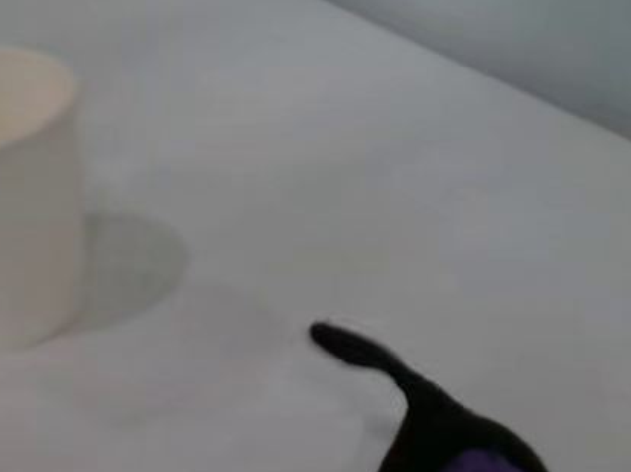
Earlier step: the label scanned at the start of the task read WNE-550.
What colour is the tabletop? The tabletop is white or light grey.
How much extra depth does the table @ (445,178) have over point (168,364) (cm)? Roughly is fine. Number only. 8
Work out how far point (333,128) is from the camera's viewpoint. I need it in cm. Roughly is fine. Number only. 42
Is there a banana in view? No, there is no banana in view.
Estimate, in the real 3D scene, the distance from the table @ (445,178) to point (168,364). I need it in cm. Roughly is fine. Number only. 15
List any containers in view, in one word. Cup
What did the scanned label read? The scanned label read WNE-550.
